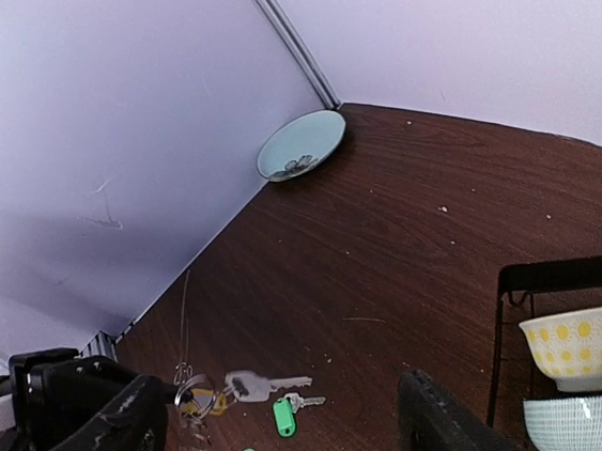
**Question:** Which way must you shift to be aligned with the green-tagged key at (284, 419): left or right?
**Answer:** Right

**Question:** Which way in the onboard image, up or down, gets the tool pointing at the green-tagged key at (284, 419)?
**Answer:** Down

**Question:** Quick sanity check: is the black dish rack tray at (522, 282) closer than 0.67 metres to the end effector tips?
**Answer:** Yes

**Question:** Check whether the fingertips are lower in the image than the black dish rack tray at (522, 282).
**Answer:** Yes

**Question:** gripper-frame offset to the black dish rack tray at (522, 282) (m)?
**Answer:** 0.219 metres right, 0.086 metres down and 0.153 metres forward

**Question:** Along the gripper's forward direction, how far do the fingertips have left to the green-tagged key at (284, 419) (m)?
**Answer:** 0.169 metres

